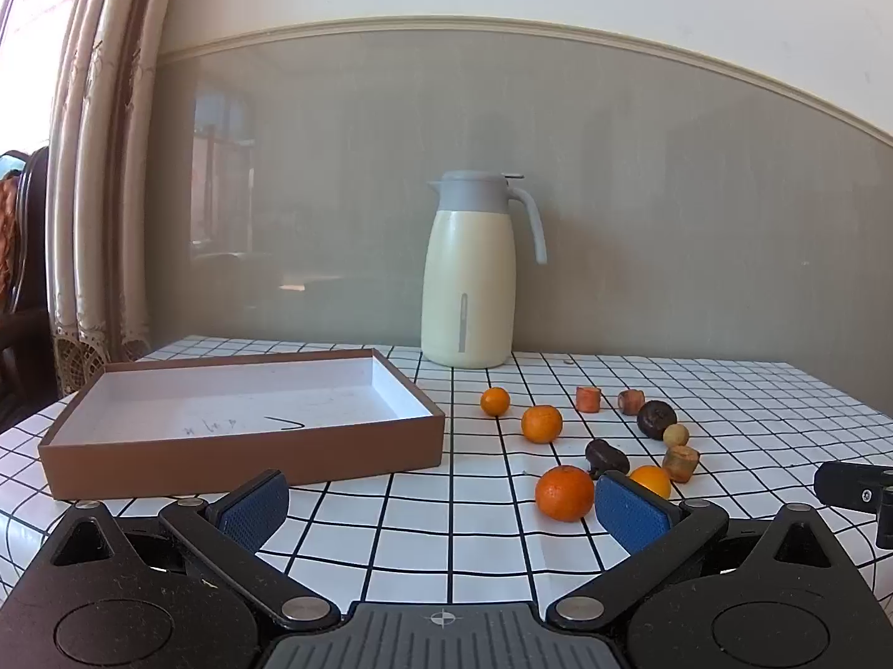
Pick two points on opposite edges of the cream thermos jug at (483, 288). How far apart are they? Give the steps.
Physical size ≈ 27.2 cm
Opposite edges: (478, 368), (491, 173)
Size in the image = √((491 - 478)² + (368 - 173)²) = 195 px
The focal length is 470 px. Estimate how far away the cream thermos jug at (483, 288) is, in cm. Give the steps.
Depth = focal length · physical size / size in the image = 470 · 27.2 / 195 = 65.6 cm
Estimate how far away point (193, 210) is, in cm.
73.6
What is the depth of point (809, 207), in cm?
69.3
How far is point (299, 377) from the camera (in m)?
0.529
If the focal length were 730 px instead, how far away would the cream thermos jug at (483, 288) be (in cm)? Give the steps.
Depth = focal length · physical size / size in the image = 730 · 27.2 / 195 = 101.8 cm
